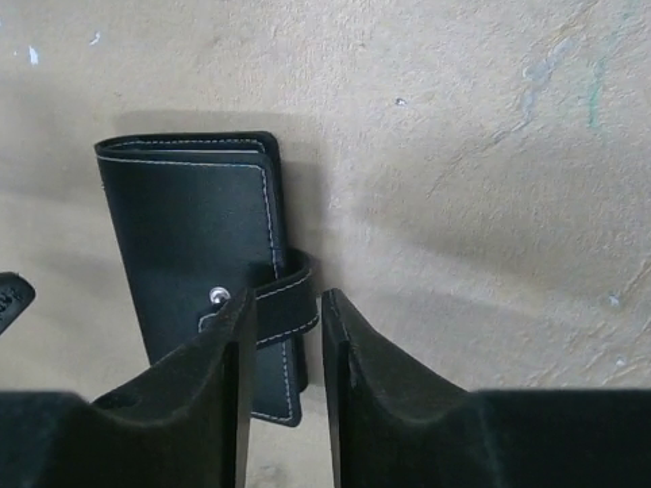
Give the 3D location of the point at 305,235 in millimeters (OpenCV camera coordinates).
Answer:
(-7, -3, 183)

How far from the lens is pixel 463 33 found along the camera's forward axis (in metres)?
0.138

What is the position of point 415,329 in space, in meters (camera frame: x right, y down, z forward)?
(0.030, 0.029, 0.180)

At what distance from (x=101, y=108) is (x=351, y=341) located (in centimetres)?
15.2

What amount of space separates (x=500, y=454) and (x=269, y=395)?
6.58 inches

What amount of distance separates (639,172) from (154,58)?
15.2cm

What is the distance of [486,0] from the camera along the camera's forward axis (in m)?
0.133

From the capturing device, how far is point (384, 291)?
0.179 meters

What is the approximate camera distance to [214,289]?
0.187 meters

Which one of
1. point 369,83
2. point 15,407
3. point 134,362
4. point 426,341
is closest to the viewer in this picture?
point 15,407

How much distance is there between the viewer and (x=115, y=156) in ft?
0.599

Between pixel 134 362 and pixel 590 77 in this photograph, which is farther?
pixel 134 362

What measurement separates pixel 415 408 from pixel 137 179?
14.4cm

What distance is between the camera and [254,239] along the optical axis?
17.2 centimetres

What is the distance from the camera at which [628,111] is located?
130 millimetres

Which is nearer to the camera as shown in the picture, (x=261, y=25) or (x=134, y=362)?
(x=261, y=25)

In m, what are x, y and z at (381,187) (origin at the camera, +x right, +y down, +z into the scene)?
(0.017, -0.017, 0.165)

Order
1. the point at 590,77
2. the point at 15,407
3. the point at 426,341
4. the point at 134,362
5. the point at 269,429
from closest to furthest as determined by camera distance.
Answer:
the point at 15,407
the point at 590,77
the point at 426,341
the point at 269,429
the point at 134,362

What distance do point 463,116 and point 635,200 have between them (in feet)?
0.156

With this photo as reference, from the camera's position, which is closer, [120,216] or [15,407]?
[15,407]

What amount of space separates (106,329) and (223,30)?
0.162 metres

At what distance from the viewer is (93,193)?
22.2 centimetres

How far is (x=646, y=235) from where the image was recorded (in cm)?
13.9
